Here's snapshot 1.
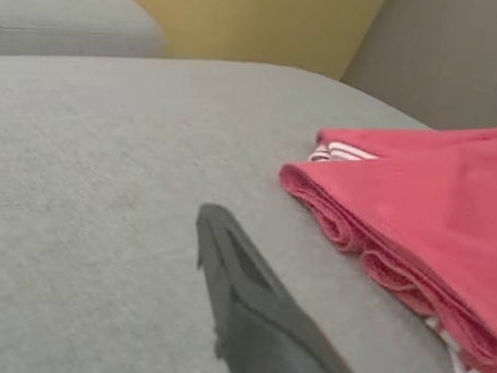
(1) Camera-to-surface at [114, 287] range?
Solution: 7.0 inches or so.
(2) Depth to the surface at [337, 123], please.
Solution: Maybe 17.4 inches.
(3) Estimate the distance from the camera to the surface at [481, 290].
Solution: Looks like 9.7 inches.
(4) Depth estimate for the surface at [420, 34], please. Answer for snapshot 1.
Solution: Looks like 34.2 inches.
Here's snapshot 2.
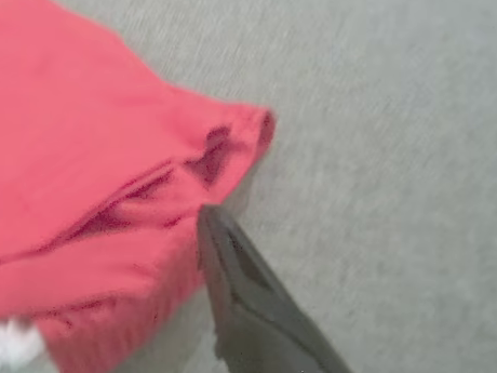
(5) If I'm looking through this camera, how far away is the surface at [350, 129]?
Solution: Estimated at 8.3 inches.
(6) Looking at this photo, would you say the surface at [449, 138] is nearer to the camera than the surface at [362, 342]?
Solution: Nope.
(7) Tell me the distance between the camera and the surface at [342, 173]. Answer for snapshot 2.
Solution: It's roughly 7.8 inches from the lens.
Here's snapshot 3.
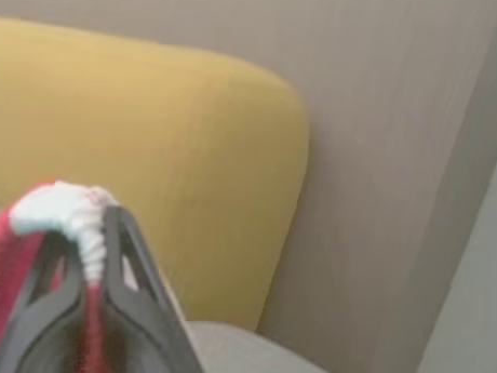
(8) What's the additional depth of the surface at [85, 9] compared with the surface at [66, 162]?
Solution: Approximately 17.7 inches.
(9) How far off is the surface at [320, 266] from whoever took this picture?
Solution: I'd say 36.7 inches.
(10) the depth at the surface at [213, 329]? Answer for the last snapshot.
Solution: Roughly 26.1 inches from the viewpoint.
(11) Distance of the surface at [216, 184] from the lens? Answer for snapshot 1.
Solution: Looks like 10.6 inches.
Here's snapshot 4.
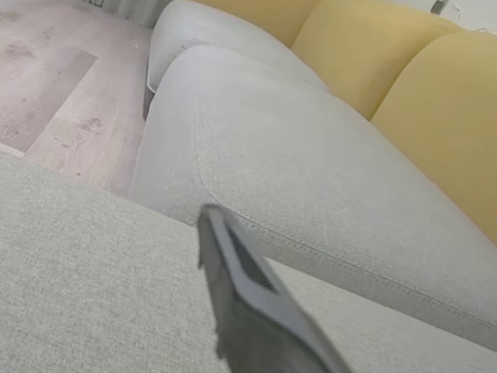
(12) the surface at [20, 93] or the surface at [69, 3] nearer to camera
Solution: The surface at [20, 93] is in front.
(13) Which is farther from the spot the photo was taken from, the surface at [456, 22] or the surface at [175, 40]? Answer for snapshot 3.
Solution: I'd go with the surface at [175, 40].
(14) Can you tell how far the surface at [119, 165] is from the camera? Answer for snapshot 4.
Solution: I'd say 54.6 inches.
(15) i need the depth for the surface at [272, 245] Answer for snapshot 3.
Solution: It's about 35.6 inches away.
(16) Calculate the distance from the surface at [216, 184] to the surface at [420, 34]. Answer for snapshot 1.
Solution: Somewhere around 27.2 inches.
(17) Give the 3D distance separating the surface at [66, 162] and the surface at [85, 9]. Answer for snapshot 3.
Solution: Straight line: 24.4 inches.
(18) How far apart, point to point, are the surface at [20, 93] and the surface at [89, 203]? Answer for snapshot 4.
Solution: I'd say 49.7 inches.
